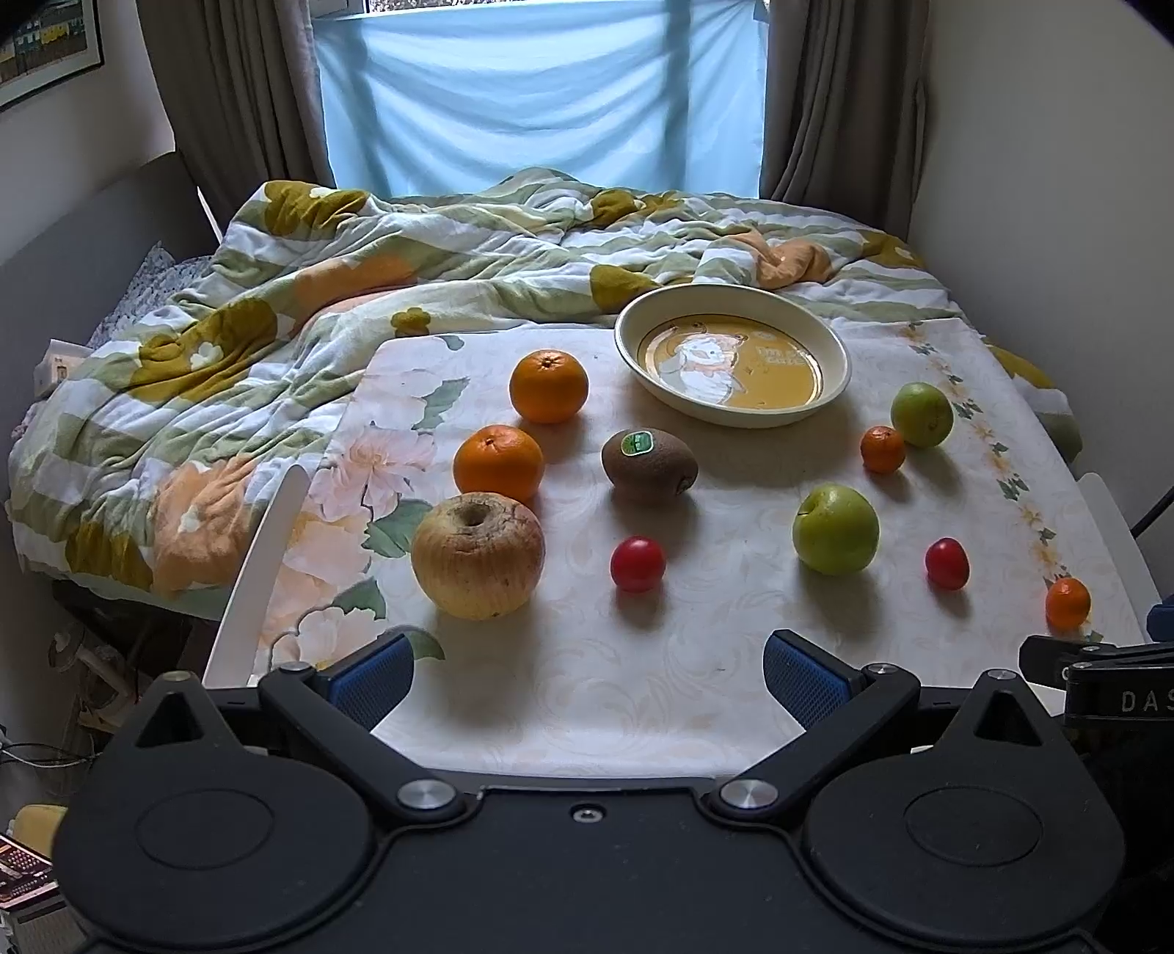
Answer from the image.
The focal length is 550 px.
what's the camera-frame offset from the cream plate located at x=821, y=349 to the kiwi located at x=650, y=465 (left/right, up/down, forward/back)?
Left: 17.0 centimetres; down: 11.6 centimetres; back: 10.9 centimetres
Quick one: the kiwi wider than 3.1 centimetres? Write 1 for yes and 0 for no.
1
